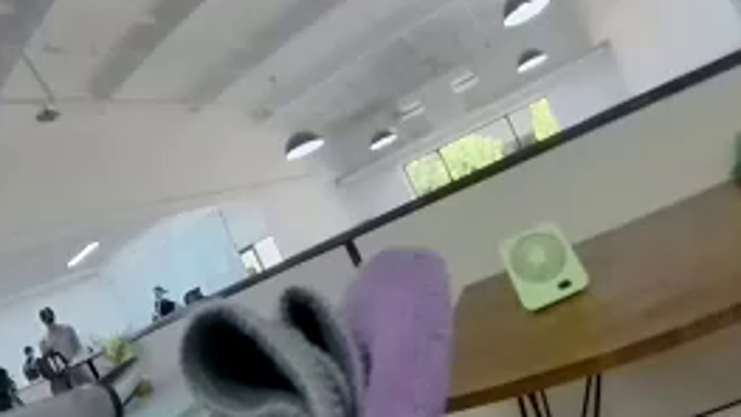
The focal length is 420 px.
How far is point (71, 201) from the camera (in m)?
4.016
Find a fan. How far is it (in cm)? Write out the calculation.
Pixel: (542, 260)
Edge pixels: (510, 279), (572, 251)
Size in pixels = sqrt((572 - 510)^2 + (279 - 251)^2) = 68 px
Actual size: about 13.4 cm
Depth = focal length * actual size / size in pixels = 420 * 13.4 / 68 = 82.8 cm
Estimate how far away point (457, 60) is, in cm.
670.0
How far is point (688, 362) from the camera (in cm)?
103.3
